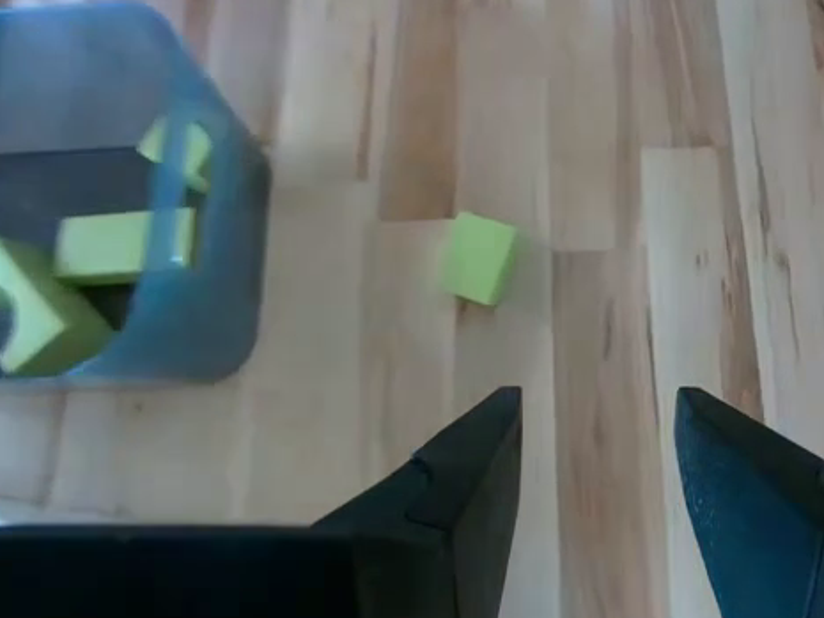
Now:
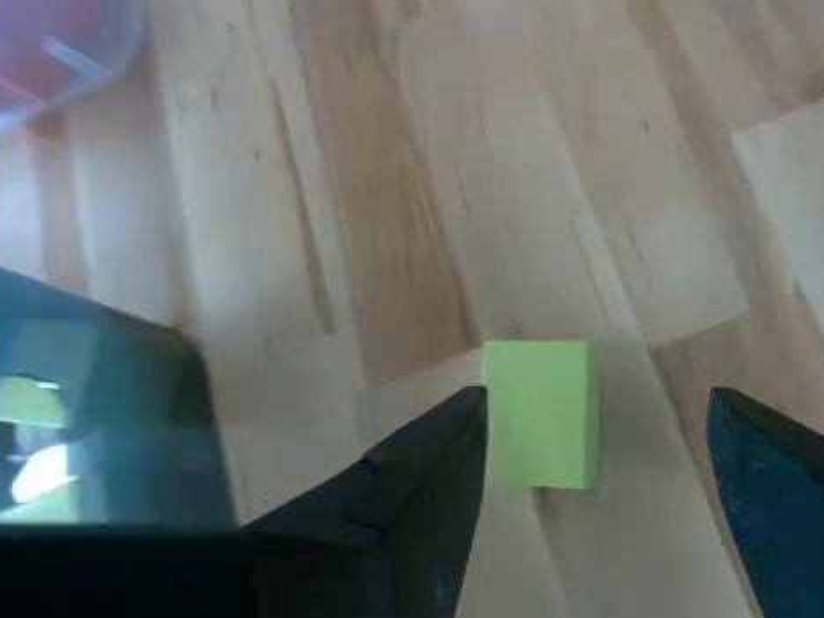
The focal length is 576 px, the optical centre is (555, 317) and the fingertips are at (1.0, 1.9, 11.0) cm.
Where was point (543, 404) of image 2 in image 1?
[479, 253]
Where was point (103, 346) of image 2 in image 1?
[228, 134]
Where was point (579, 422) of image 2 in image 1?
[497, 268]
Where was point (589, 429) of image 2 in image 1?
[501, 276]
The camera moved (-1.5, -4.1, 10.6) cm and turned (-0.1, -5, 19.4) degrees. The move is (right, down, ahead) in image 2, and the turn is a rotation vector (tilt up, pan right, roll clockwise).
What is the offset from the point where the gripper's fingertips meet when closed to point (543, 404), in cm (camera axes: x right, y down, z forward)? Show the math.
Same point in image 1: (479, 253)
Lens distortion: small
Without the rotation = (479, 253) rotated by (0.1, 5, -19.4) degrees = (512, 273)
Disparity in y = 273 - 404 = -131 px
Pixels from centre = 273 - 317 = -44 px
Depth = (focal length * move down - pixels from centre * move ahead) / disparity = (576 * (-4.1) - (-44) * 10.6) / (-131) = (-2361.6 - (-466.4)) / (-131) = -1895.2 / (-131) = 14.5 cm
Right of the camera = (x - centre x) * depth / focal length = (543 - 555) * 14.5 / 576 = -0.3 cm
Down from the camera = (y - centre y) * depth / focal length = (404 - 317) * 14.5 / 576 = 2.2 cm
From the fingertips = (right, down, depth) - fingertips = (-0.3, 2.2, 14.5) - (1.0, 1.9, 11.0) = (-1.3, 0.3, 3.5) cm
Between the fingers? no
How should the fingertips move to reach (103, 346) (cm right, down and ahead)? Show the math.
Same point in image 1: (228, 134)
Lens distortion: small
Without the rotation = (228, 134) rotated by (0.1, 5, -19.4) degrees = (251, 247)
Disparity in x = 251 - 103 = 148 px
Pixels from centre = 251 - 555 = -304 px
Depth = (focal length * move right - pixels from centre * move ahead) / disparity = (576 * (-1.5) - (-304) * 10.6) / 148 = (-864 - (-3222.4)) / 148 = 2358.4 / 148 = 15.9 cm
Right of the camera = (x - centre x) * depth / focal length = (103 - 555) * 15.9 / 576 = -12.5 cm
Down from the camera = (y - centre y) * depth / focal length = (346 - 317) * 15.9 / 576 = 0.8 cm
From the fingertips = (right, down, depth) - fingertips = (-12.5, 0.8, 15.9) - (1.0, 1.9, 11.0) = (-13.5, -1.1, 4.9) cm
Between the fingers? no
